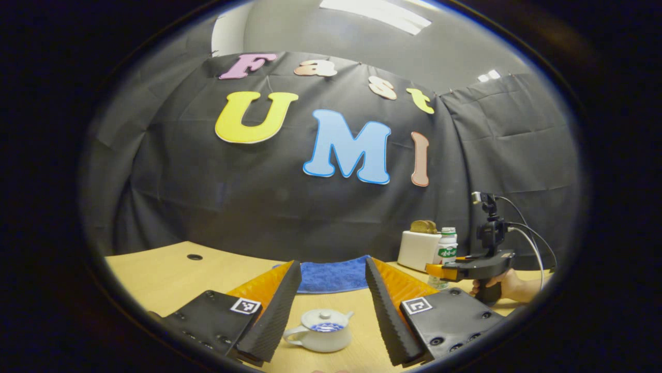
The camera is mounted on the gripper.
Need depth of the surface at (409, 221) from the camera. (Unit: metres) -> About 0.744 meters.
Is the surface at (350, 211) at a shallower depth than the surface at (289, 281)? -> No.
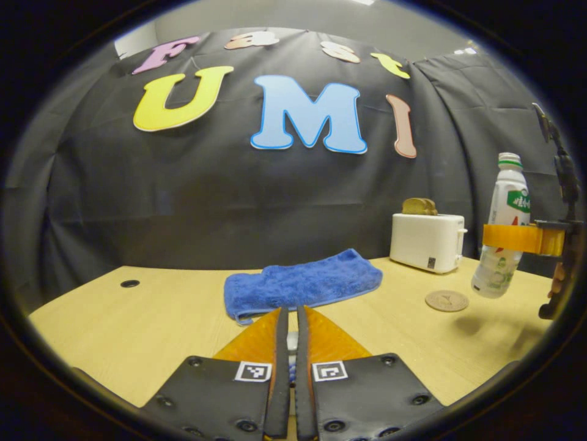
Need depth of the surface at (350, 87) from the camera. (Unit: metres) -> About 0.574 meters.
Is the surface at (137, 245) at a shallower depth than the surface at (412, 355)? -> No.
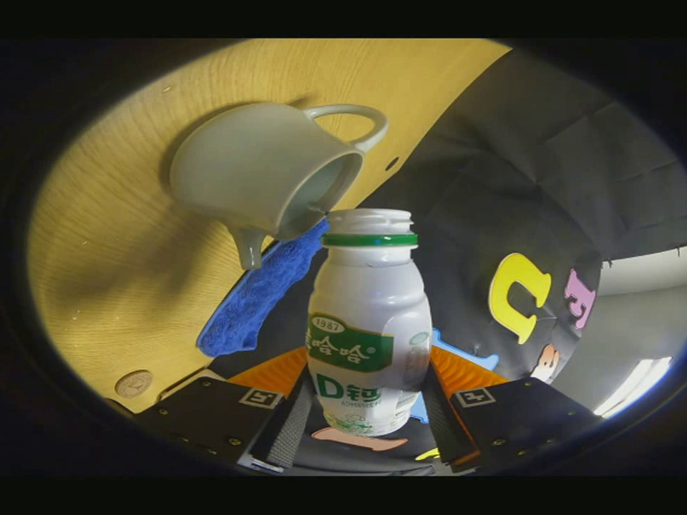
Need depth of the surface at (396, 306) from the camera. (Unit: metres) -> About 0.080 meters.
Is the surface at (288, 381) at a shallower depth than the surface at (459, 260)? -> Yes.
